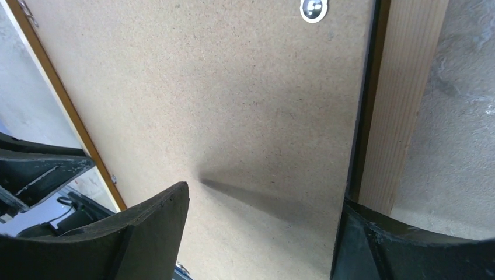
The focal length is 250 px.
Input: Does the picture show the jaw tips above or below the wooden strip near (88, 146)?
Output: Below.
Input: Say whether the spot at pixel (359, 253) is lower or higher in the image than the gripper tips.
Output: Lower.
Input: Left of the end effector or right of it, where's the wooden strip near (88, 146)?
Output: Left.
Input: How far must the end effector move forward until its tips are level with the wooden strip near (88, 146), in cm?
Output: 12.4cm.
